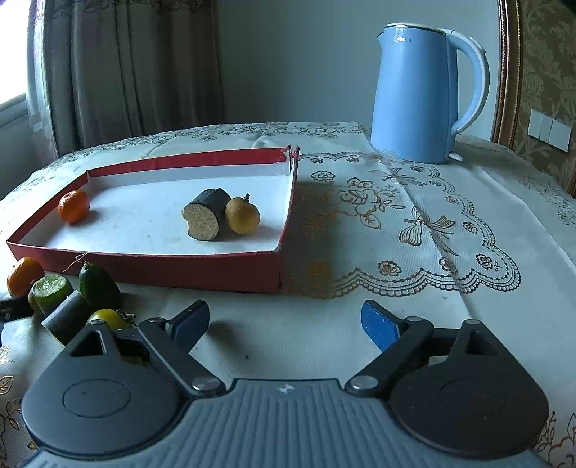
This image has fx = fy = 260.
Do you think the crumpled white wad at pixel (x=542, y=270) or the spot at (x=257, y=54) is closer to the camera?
not visible

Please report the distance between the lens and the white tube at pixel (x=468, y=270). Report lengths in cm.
not in this picture

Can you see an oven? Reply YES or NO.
NO

farther from camera: the embroidered white tablecloth at pixel (x=414, y=223) than the spot at (x=390, y=261)? Reply YES or NO.
YES

Camera distance of the spot at (x=59, y=193) in cm?
26.4

In three-dimensional space, how far apart are the spot at (x=381, y=298) and the blue electric kettle at pixel (x=421, y=94) in cm?
33.4

